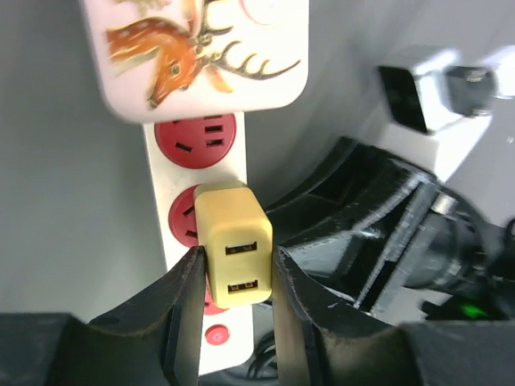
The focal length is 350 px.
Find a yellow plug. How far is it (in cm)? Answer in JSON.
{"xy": [234, 226], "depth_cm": 13.0}
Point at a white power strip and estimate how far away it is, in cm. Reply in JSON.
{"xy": [228, 330], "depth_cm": 20.0}
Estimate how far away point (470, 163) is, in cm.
33.4
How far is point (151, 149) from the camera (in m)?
0.150
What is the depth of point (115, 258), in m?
0.224
